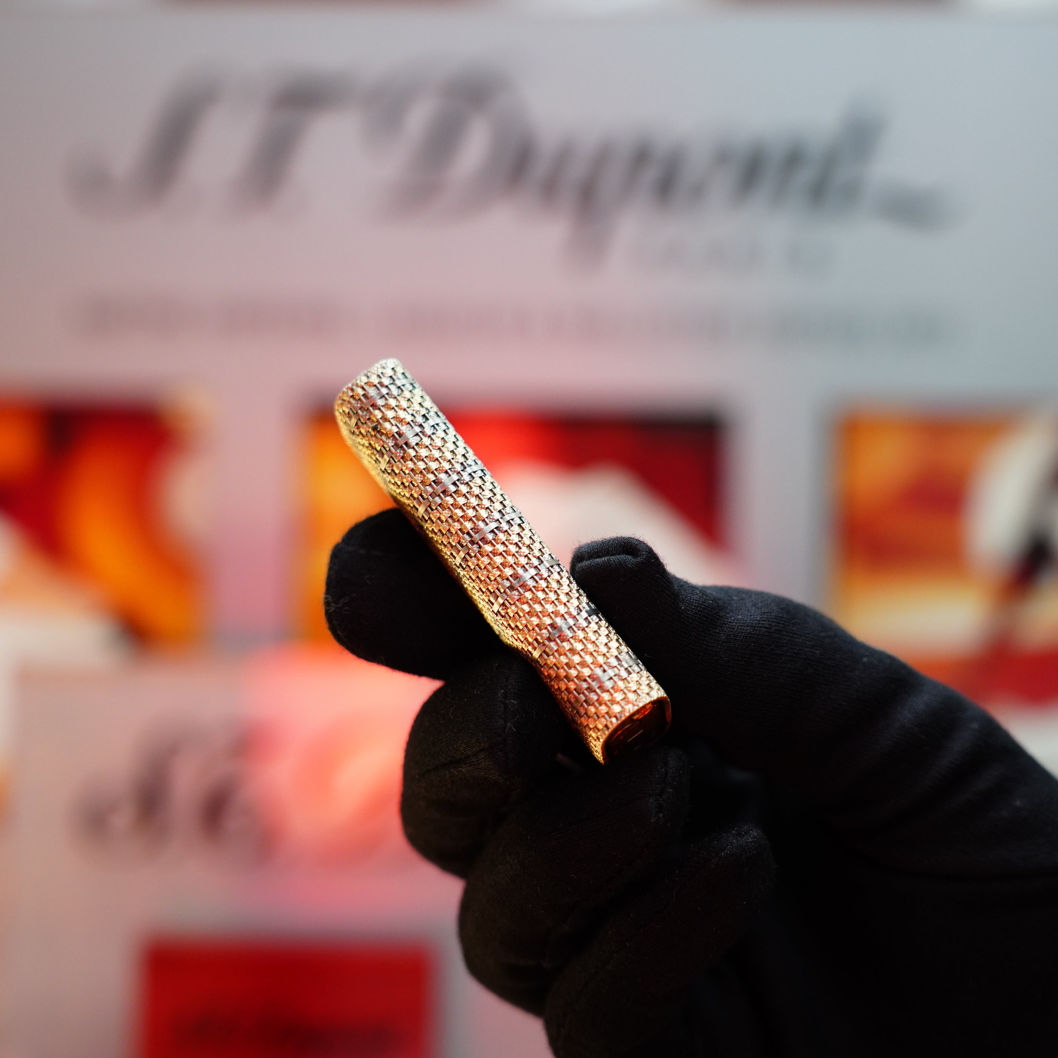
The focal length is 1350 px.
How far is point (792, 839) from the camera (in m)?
0.220
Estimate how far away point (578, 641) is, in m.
0.178
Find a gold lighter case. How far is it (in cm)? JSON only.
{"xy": [499, 560], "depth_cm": 17.8}
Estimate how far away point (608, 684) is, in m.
0.177
